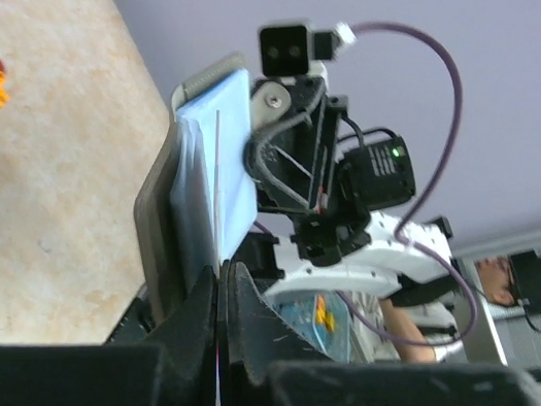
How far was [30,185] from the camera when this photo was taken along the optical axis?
422mm

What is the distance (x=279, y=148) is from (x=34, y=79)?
0.34 m

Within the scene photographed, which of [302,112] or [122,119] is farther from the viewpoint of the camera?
[122,119]

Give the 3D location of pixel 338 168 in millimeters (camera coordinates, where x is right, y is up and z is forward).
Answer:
(59, 31, 407)

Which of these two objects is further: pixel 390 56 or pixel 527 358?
pixel 527 358

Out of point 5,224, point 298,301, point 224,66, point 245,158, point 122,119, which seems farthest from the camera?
point 298,301

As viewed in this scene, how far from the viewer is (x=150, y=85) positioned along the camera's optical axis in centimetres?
73.1

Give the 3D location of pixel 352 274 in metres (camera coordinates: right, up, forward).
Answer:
(0.103, -0.091, 0.575)

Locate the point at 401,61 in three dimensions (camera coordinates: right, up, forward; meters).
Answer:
(0.205, 0.225, 0.736)

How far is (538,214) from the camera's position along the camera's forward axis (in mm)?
819

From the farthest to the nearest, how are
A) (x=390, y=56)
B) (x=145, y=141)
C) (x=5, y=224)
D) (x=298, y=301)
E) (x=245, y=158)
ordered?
(x=298, y=301) > (x=390, y=56) > (x=145, y=141) > (x=5, y=224) > (x=245, y=158)

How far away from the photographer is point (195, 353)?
0.07m

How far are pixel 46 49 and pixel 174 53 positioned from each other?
305mm

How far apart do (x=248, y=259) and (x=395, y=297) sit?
0.750ft

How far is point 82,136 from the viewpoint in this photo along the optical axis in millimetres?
522

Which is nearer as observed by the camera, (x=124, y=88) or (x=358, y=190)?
(x=358, y=190)

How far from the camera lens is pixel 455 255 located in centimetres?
86.4

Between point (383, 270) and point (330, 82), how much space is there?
1.127 ft

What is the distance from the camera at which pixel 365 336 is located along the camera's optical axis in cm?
149.1

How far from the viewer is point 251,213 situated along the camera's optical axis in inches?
10.65

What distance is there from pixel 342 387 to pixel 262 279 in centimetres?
51.0

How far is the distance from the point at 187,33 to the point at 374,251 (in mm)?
503

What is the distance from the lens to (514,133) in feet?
2.49
